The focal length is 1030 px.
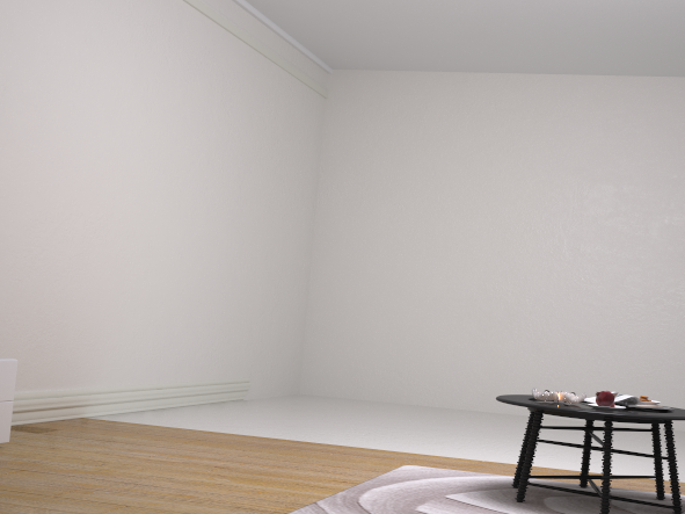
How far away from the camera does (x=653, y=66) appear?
892cm

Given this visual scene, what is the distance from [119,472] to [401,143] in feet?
19.6

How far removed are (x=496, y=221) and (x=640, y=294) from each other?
4.94ft

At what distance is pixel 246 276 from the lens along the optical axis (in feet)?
28.8

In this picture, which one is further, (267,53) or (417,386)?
(417,386)

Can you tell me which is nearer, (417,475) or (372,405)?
(417,475)

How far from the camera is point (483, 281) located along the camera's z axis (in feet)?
31.5

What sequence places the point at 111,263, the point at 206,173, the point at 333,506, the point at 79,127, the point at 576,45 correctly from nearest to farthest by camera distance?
the point at 333,506 → the point at 79,127 → the point at 111,263 → the point at 206,173 → the point at 576,45

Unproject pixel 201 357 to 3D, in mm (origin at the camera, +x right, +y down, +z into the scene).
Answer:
(-1081, 780, 8102)

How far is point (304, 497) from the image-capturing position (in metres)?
4.24

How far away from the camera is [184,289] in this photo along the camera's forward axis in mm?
7786

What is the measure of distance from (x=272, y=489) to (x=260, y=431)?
2.28 metres

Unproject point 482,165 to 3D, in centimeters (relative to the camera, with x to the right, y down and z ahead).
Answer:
(133, -87, 970)

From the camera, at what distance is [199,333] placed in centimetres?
805

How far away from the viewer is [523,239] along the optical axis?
9513 mm

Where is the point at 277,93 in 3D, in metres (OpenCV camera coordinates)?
(-0.56, -1.44, 9.16)

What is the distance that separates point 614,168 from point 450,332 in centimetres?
217

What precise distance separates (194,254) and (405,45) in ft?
9.14

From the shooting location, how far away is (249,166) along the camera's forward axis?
8715mm

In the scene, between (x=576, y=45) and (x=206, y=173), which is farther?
(x=576, y=45)

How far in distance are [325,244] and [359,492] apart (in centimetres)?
590

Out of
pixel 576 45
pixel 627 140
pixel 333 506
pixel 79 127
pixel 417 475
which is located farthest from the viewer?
pixel 627 140

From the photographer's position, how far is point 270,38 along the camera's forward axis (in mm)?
8951
